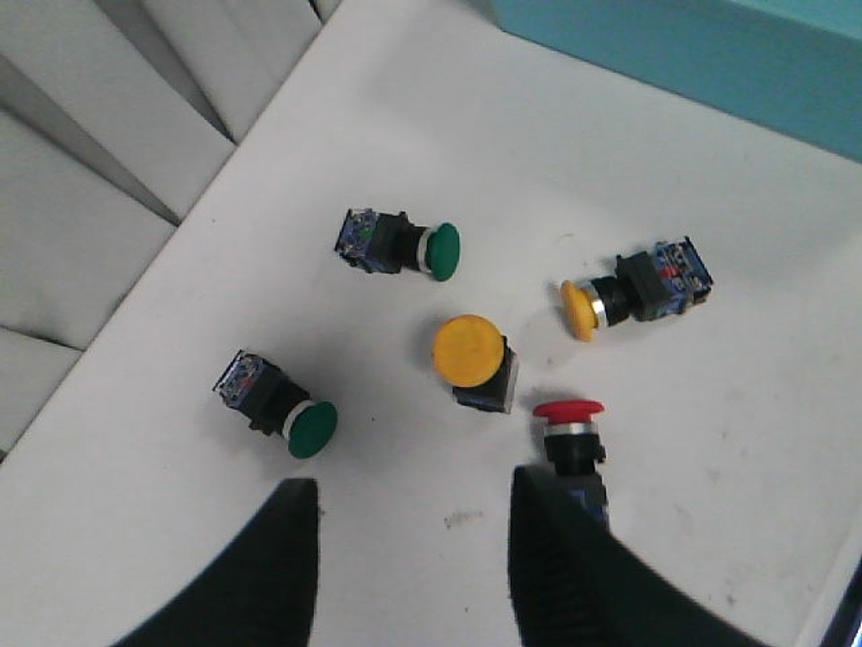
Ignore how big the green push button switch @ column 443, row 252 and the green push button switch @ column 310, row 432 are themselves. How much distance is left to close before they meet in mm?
105
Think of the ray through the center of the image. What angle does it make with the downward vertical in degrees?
23
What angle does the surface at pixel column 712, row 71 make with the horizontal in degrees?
88
